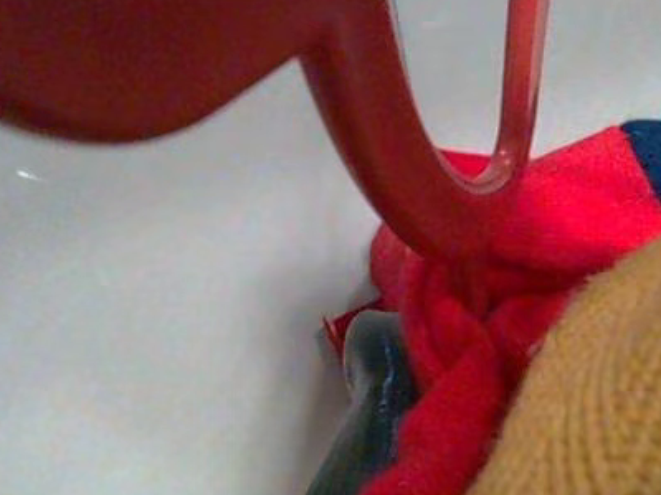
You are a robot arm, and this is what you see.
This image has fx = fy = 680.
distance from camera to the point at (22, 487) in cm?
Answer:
67.3
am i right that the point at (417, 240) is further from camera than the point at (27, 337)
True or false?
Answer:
false
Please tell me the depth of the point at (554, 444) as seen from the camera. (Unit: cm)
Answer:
4.8
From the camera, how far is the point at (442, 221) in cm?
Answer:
6.9
